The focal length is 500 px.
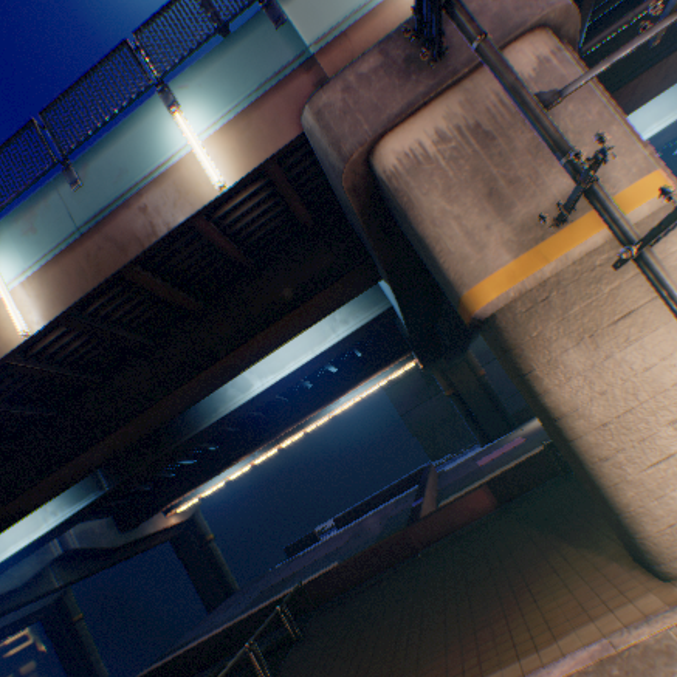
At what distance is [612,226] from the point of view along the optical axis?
5.78 m

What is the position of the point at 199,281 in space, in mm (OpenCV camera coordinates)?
(-3391, -1320, 12101)

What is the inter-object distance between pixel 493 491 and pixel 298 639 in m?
7.58

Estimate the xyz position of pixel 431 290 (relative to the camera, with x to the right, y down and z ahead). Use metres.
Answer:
(2.73, -1.34, 15.06)

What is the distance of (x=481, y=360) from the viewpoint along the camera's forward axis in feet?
158

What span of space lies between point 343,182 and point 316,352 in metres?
9.87

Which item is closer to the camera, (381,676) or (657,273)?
(657,273)

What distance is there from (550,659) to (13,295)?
11.6 meters

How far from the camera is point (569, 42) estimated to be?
28.5 feet

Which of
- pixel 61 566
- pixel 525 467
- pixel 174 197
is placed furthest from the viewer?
pixel 61 566

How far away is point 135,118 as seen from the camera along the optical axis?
33.5ft

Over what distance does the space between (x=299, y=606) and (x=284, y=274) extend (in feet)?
37.6

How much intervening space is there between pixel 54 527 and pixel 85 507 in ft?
5.49

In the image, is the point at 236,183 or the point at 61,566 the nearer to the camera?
the point at 236,183

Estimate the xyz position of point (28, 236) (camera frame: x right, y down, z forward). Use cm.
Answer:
(-642, -206, 1034)

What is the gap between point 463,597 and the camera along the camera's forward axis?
10.1 metres

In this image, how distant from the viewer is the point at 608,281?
24.2 ft

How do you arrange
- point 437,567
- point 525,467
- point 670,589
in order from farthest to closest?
point 525,467 > point 437,567 > point 670,589

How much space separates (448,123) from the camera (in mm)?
8155

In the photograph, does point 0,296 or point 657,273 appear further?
point 0,296

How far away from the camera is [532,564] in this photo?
9.79 meters

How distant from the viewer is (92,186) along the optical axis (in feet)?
33.5

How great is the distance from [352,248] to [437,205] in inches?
187
